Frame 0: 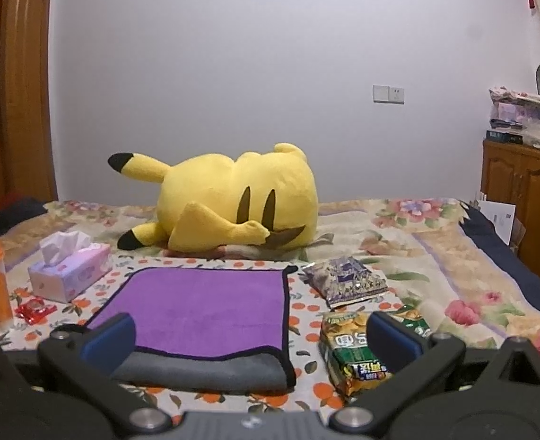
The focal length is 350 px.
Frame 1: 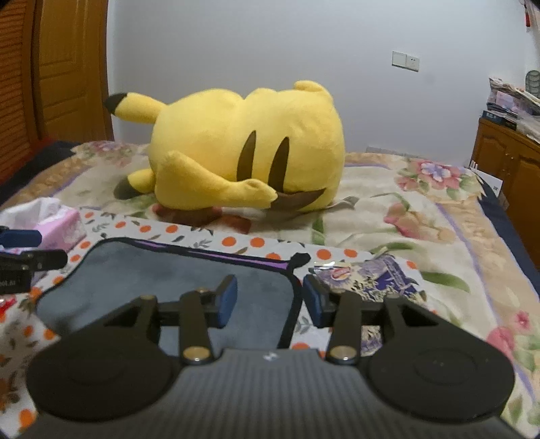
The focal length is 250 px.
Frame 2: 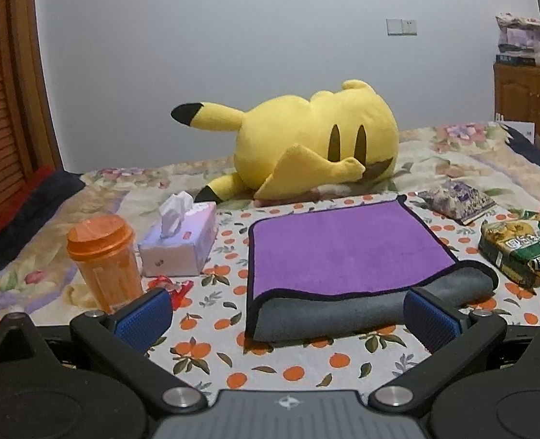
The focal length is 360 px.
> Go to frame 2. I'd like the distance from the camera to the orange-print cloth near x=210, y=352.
~37 cm
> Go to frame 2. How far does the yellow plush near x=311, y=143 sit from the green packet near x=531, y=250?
~50 cm
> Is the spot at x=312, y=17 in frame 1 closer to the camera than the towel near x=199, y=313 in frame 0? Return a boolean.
False
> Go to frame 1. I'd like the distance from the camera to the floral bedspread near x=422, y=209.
~49 cm
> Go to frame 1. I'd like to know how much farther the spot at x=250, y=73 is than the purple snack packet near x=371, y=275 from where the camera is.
~100 cm
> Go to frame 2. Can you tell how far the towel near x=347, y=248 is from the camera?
~53 cm
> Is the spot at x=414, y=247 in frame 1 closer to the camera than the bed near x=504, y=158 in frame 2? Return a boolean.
True
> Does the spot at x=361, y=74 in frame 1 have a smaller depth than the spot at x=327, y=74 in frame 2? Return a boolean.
True
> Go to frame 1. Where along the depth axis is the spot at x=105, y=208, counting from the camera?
~46 cm
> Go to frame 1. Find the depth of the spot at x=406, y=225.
~44 cm
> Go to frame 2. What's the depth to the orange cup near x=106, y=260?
~35 cm
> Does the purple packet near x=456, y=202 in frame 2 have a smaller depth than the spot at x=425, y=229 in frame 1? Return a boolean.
False
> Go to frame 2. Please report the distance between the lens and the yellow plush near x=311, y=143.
~76 cm
